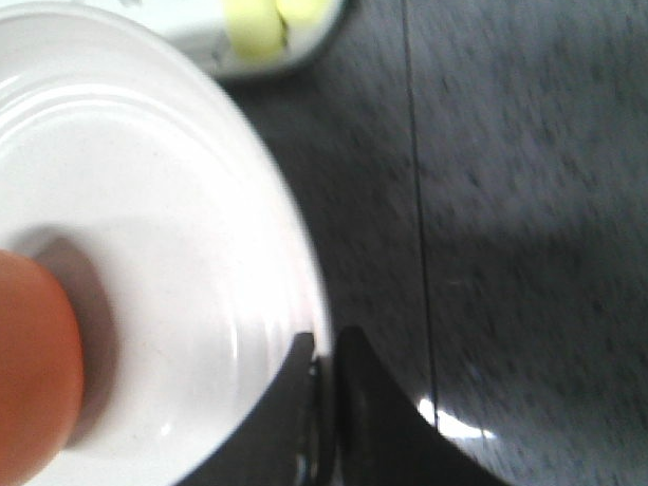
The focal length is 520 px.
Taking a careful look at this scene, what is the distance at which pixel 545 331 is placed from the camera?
0.562 ft

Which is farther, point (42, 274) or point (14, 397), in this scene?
point (42, 274)

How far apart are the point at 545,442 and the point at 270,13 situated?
0.594 ft

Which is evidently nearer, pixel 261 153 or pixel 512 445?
pixel 261 153

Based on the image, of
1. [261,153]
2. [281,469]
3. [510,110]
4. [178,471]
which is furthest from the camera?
[510,110]

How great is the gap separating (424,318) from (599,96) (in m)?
0.093

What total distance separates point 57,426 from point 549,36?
7.65 inches

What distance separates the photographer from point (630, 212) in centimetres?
16.5

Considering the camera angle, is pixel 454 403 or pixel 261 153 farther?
pixel 454 403

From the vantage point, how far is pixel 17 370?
0.136m

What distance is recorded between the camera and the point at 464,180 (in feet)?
0.597

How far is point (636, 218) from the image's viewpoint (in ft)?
0.541

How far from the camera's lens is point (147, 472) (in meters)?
0.158

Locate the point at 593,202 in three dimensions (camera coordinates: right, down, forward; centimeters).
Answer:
(8.7, -1.3, 16.9)

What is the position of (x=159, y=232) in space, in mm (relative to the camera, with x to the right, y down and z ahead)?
(-48, -3, 152)

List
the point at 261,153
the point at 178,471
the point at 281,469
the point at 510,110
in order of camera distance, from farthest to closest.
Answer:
1. the point at 510,110
2. the point at 178,471
3. the point at 261,153
4. the point at 281,469

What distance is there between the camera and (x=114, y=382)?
0.163m

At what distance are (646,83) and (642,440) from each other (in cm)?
11.1

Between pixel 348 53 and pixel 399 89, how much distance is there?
0.025 meters

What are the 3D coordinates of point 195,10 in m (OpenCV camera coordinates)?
(-0.054, -0.098, 0.217)

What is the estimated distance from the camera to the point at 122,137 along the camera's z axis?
0.154m

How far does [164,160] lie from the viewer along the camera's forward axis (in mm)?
149

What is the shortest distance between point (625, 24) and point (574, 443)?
0.444ft
